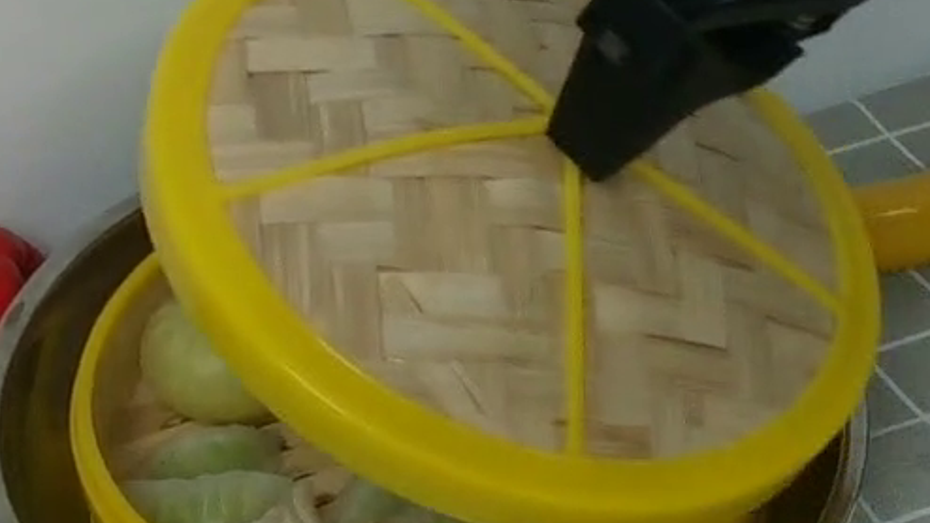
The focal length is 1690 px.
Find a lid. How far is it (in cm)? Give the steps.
Location: (565, 348)
Edge pixels: (180, 23), (815, 454)
Apparent span = √((815 - 180)² + (454 - 23)²) = 767 px
Actual span ≈ 19.2 cm
Depth = focal length · actual span / apparent span = 1690 · 19.2 / 767 = 42.3 cm
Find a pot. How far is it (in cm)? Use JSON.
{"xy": [23, 465], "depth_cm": 50.4}
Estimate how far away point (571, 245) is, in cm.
43.1
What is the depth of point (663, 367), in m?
0.42
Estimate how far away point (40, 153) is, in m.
0.59
